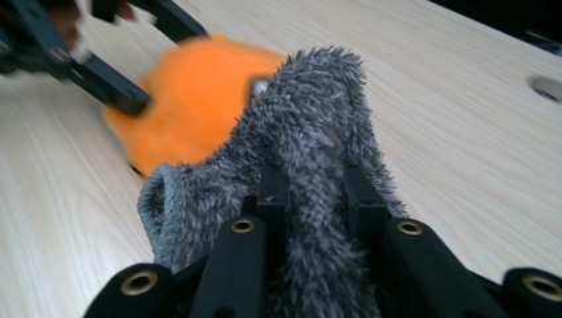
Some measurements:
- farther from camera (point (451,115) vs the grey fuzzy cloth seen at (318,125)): Point (451,115)
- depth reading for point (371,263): 0.08 m
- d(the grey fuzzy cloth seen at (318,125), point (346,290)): 0.05 m
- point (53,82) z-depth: 0.29 m
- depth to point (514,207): 0.23 m
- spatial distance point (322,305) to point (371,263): 0.02 m
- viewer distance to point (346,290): 0.07 m
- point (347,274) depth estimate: 0.08 m
